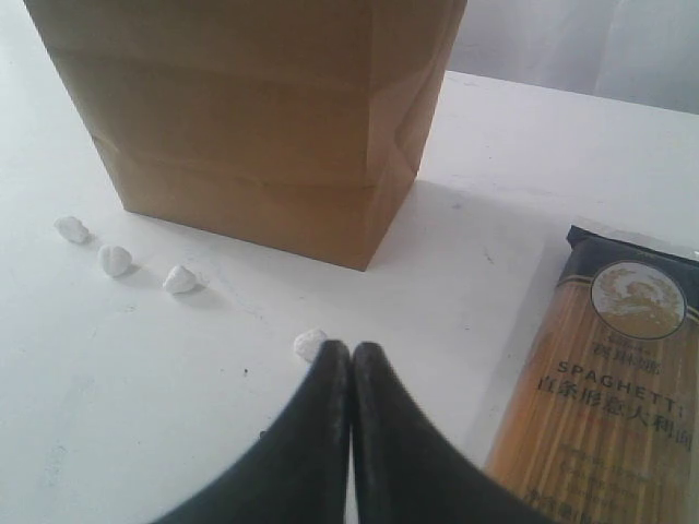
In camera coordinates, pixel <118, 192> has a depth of 16.8 in.
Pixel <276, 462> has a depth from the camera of 2.8 in.
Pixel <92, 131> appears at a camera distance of 14.8 in.
